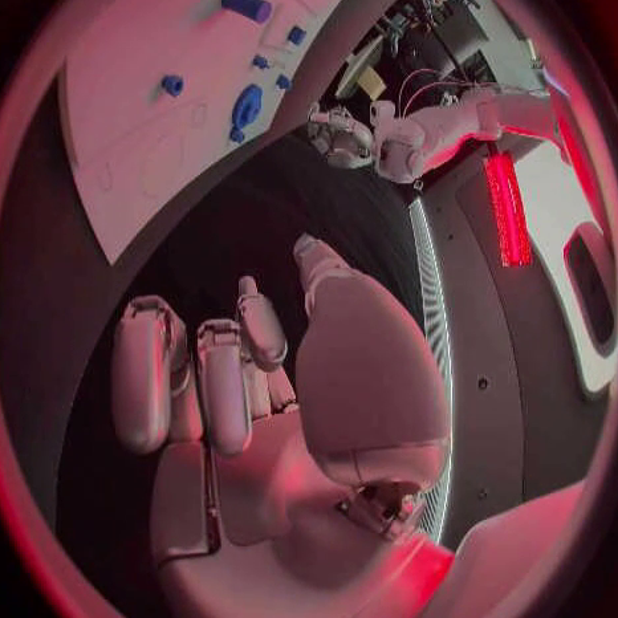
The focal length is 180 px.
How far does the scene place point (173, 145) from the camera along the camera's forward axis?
0.12 meters

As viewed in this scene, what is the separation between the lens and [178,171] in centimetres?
16.3

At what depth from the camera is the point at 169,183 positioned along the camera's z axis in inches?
6.26

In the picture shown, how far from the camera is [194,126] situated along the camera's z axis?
0.450ft

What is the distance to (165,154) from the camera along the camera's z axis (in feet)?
0.40

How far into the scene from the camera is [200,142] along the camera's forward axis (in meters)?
0.17

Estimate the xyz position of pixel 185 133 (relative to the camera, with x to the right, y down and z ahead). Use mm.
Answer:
(-134, -155, 131)

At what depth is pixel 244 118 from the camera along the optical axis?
0.20 metres

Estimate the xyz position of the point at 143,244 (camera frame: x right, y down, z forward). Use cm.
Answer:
(-22.6, -7.1, 17.6)

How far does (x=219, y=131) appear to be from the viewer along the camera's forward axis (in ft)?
0.62

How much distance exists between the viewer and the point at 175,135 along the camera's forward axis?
12.0 centimetres
